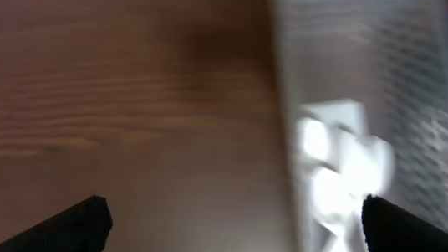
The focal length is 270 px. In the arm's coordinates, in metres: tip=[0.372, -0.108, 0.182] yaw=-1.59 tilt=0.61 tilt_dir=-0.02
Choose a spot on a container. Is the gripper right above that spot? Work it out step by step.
Container: pixel (398, 65)
Spot straight below the gripper: (230, 176)
Error right in the picture: about 0.164 m
Error up in the picture: about 0.110 m
Picture right, in the arm's axes = (cos(yaw), sin(yaw)) = (cos(-1.59), sin(-1.59)) = (-0.019, -1.000)
Picture up, in the arm's axes = (-sin(yaw), cos(yaw)) = (1.000, -0.019)
Move = error right * picture right + error up * picture up = 0.164 * (-0.019, -1.000) + 0.110 * (1.000, -0.019) = (0.107, -0.166) m
Target = tip + move = (0.372, -0.108) + (0.107, -0.166) = (0.479, -0.274) m
Distance to move = sqrt(0.107^2 + (-0.166)^2) = 0.197 m
Lined up (within 0.02 m)? 0.197 >= 0.02, so no
